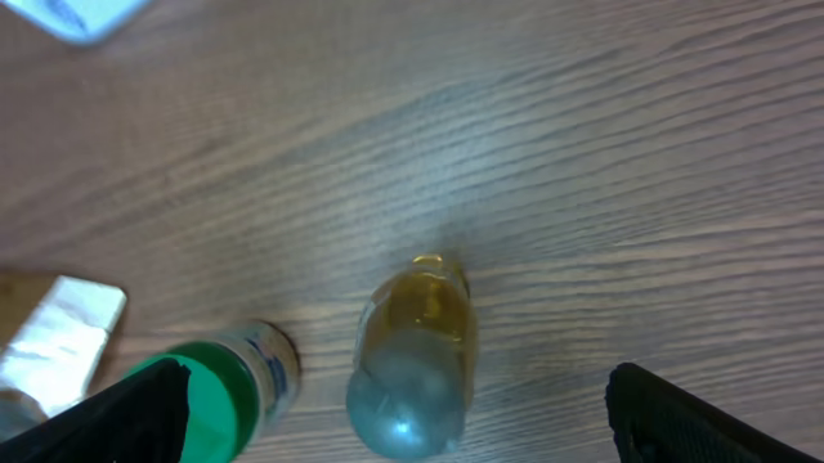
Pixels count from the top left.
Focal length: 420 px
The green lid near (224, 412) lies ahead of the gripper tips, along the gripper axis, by 6.8 cm.
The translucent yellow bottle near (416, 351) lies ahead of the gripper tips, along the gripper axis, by 1.4 cm.
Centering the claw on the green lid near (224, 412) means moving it 8.6 cm to the left and 8.6 cm down.
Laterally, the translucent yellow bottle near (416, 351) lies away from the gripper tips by 0.2 cm to the right.
